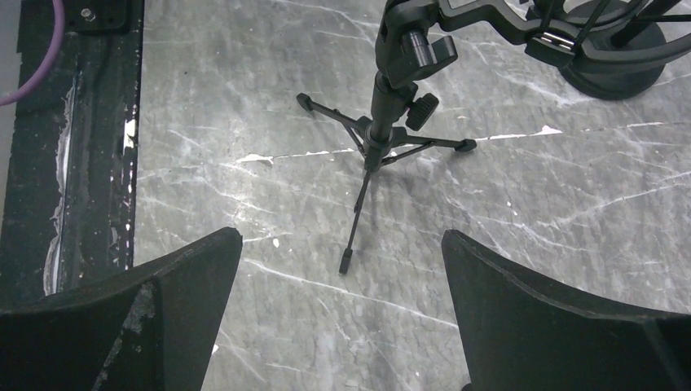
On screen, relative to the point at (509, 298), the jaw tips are higher.
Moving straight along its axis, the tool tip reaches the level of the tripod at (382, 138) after 4.3 inches.
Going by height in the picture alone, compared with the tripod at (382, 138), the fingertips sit lower.
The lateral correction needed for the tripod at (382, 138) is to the right.
